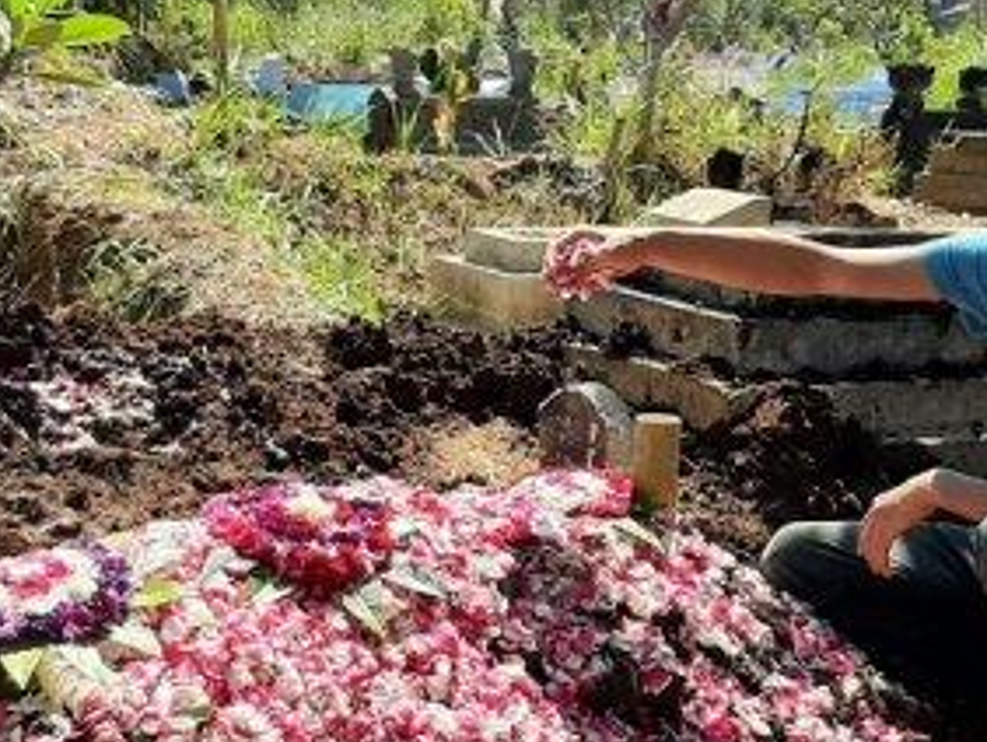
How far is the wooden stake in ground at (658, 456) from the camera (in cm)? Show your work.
Opposite edges: (657, 412), (651, 510)
Actual size ≈ 16.5 cm
Size in the image = sqrt((657 - 651)^2 + (510 - 412)^2) = 98 px
Focal length ≈ 1750 px
Distance from the camera = focal length * actual size / size in the image = 1750 * 16.5 / 98 = 294.6 cm
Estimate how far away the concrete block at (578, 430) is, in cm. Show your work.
Opposite edges: (535, 424), (633, 424)
Actual size ≈ 17.9 cm
Size in the image = 633 - 535 = 98 px
Distance from the camera = focal length * actual size / size in the image = 1750 * 17.9 / 98 = 319.6 cm
